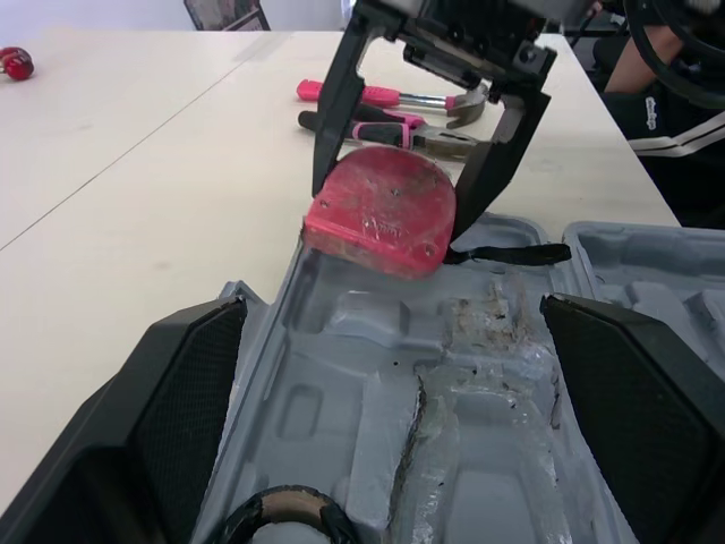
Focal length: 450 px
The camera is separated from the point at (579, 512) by 5.2 in.
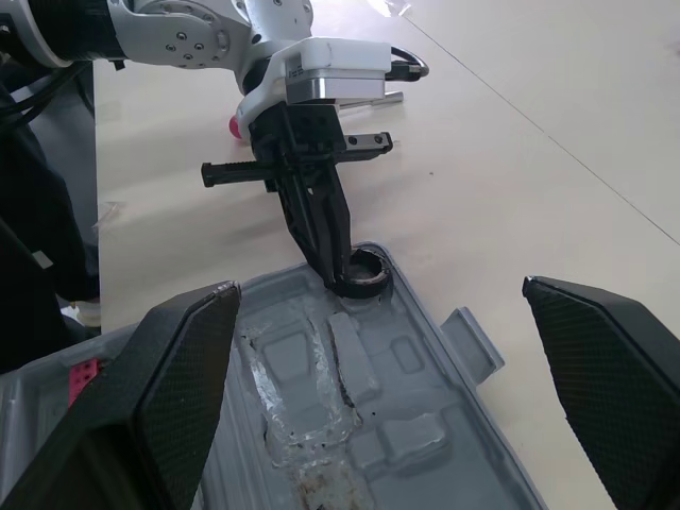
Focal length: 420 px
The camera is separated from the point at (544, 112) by 15.7 in.
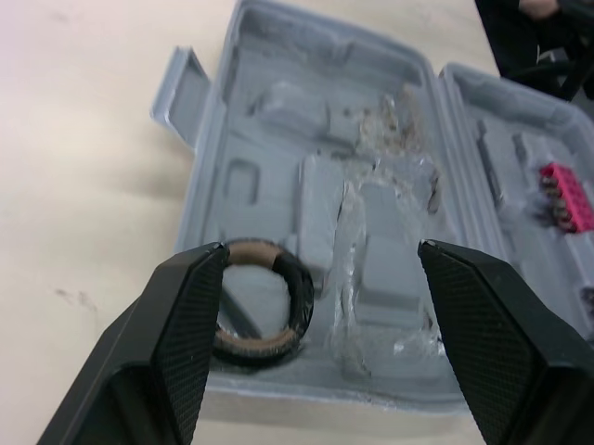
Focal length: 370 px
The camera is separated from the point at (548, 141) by 8.9 in.
